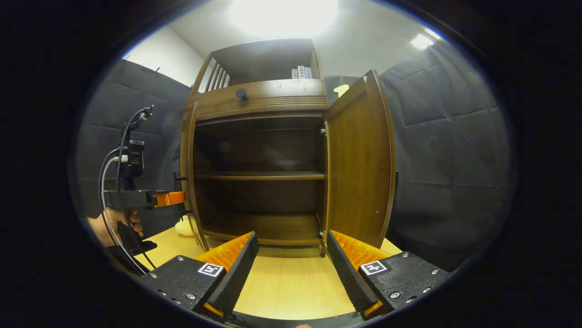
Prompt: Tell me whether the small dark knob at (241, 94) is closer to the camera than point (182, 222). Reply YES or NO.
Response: YES

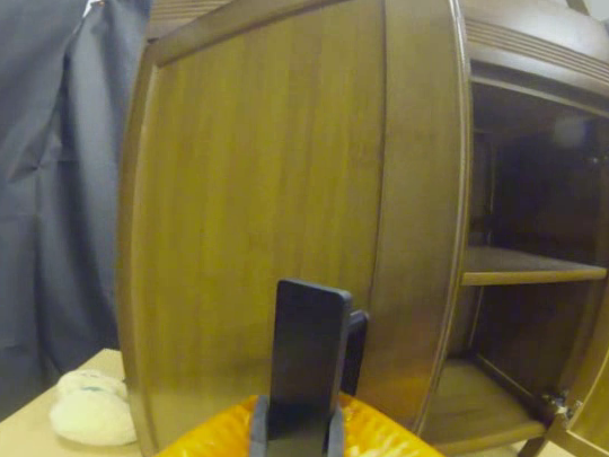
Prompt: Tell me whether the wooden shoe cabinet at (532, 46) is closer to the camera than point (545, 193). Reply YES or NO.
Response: YES

